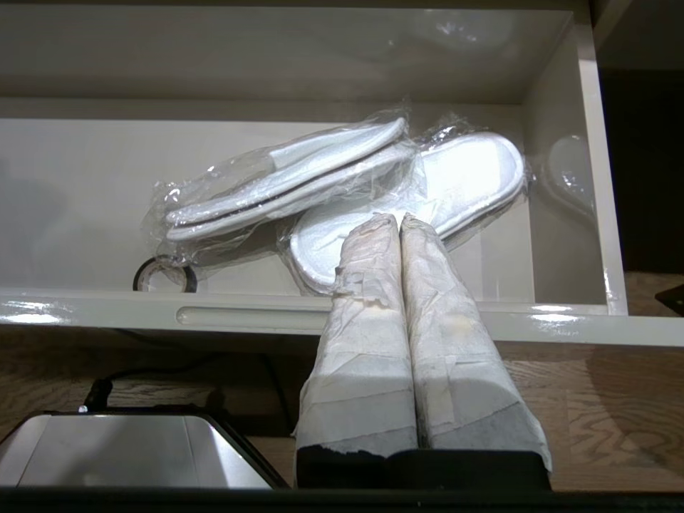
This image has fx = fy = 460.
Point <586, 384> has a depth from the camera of 841 millimetres.
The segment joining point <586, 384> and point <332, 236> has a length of 654 millimetres.
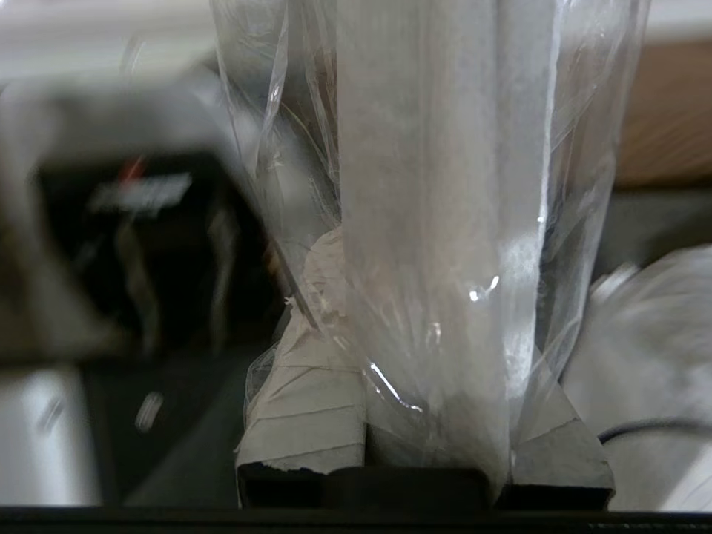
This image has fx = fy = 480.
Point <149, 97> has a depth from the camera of 566 millimetres.
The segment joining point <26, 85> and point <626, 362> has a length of 788 millimetres.
